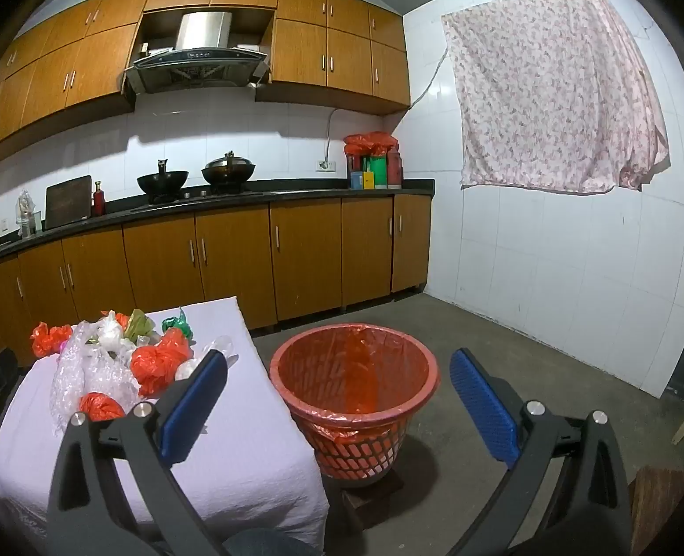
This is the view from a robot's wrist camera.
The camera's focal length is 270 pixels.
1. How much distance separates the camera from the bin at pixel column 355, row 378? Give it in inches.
22.8 inches
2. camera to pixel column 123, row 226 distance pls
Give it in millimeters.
938 millimeters
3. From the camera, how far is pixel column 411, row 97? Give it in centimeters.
173.9 centimeters
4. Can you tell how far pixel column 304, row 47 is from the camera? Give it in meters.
1.260 meters
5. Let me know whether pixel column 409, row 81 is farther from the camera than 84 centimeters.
Yep
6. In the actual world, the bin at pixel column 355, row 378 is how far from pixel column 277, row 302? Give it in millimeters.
960 millimeters
